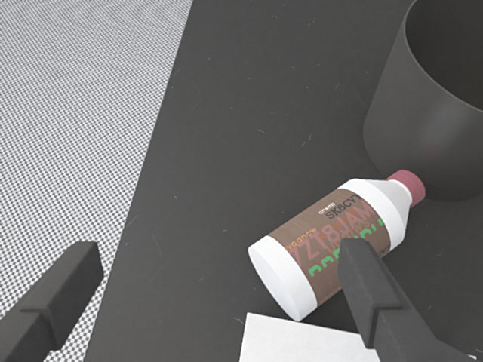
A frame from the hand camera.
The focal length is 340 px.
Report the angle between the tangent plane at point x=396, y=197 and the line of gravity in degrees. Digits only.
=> 56
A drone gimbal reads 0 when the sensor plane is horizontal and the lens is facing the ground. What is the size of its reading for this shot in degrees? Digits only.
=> 28
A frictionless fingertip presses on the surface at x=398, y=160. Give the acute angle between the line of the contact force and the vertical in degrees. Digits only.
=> 86
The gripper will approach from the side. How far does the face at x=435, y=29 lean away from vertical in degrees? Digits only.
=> 3
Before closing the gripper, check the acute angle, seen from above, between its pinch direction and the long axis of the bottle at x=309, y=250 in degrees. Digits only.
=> 34
